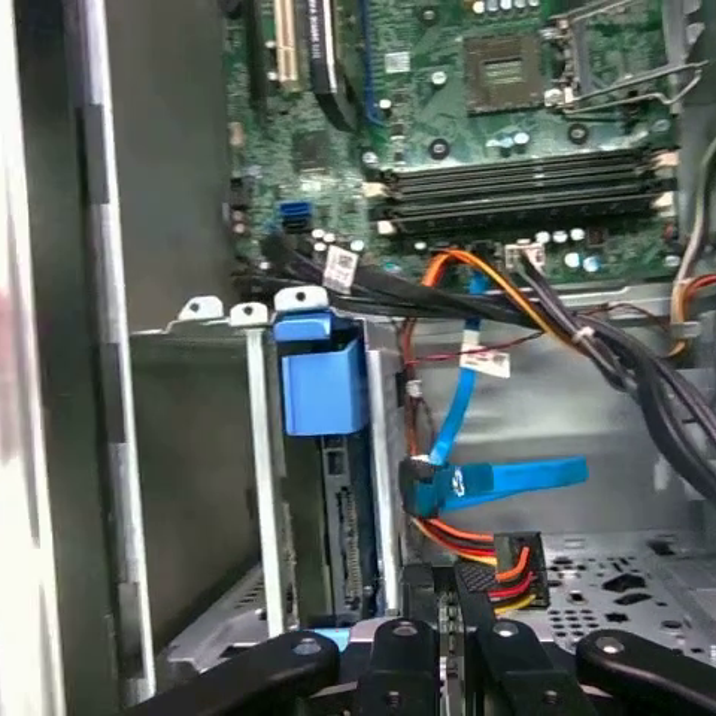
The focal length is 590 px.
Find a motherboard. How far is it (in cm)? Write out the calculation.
Position in the image: (402, 130)
Edge pixels: (230, 142), (676, 142)
Size in pixels = 676 - 230 = 446 px
Real size ~ 24.5 cm
Distance = focal length * real size / size in pixels = 590 * 24.5 / 446 = 32.4 cm
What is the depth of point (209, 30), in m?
0.320
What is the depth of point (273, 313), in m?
0.193
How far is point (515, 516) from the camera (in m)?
0.340
